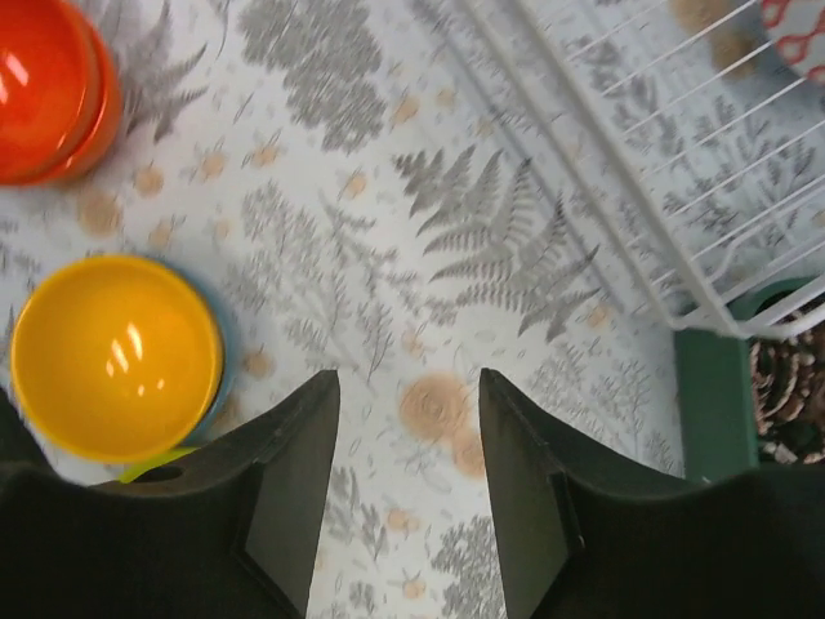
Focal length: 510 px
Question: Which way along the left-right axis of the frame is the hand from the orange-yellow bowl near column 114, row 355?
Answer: right

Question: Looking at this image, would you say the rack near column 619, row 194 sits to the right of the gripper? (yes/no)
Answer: Yes.

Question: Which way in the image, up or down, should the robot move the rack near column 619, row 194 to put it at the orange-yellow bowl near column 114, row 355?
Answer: down

